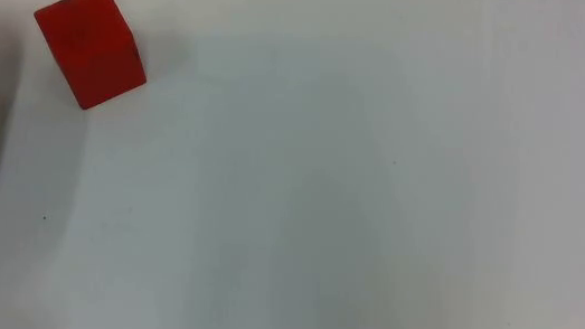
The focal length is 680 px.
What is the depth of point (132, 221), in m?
0.430
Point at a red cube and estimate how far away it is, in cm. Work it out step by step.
Pixel: (92, 46)
Edge pixels: (57, 63), (129, 29)
Apparent span = √((129 − 57)² + (63 − 29)²) = 80 px
Actual span ≈ 4.9 cm
Distance from the camera = focal length × actual span / apparent span = 680 × 4.9 / 80 = 41.7 cm
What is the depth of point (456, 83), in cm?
46.5
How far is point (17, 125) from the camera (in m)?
0.457
